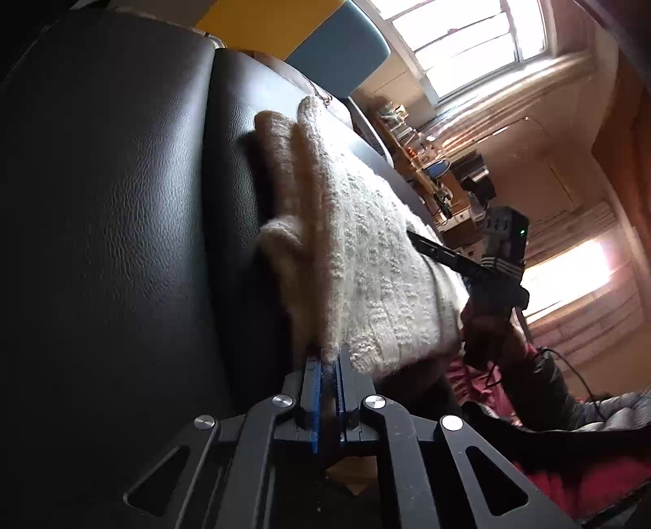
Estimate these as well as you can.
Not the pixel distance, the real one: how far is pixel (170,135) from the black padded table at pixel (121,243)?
approx 0.095 m

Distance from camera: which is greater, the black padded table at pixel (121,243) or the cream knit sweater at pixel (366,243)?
I think the cream knit sweater.

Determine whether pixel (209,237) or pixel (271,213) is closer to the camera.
Pixel (209,237), by the look of it.

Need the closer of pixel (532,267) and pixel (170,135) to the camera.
The closer one is pixel (170,135).

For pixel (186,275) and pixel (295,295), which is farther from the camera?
That would be pixel (295,295).

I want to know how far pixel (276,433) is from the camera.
Approximately 0.071 m.

